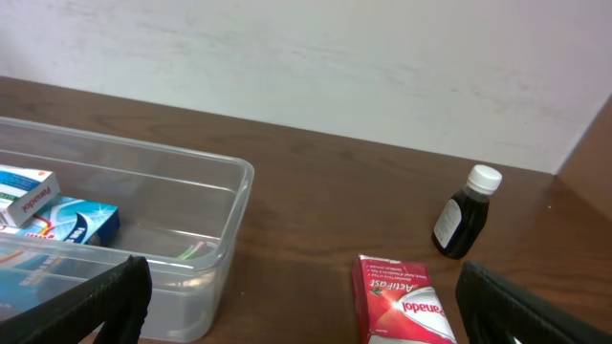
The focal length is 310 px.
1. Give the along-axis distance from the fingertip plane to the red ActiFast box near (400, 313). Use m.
0.108 metres more.
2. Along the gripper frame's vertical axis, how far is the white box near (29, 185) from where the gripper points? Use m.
The up/down offset of the white box near (29, 185) from the tool axis, in the gripper's frame, is 0.050 metres down.
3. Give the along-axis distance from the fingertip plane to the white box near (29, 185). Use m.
0.160 metres more.
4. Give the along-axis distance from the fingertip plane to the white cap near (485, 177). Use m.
0.221 metres more.
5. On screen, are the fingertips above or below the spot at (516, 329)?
The fingertips appear above the spot at (516, 329) in the photo.
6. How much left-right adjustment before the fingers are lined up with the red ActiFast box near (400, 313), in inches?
Roughly 3.1 inches right for the red ActiFast box near (400, 313).
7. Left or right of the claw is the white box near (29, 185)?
Left for the white box near (29, 185).
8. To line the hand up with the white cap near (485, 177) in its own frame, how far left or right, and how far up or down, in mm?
In the gripper frame, pointing the fingers straight at the white cap near (485, 177) calls for a shift of 189 millimetres right and 69 millimetres down.
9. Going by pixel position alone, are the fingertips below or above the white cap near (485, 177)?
In the 2D image, the fingertips are below the white cap near (485, 177).
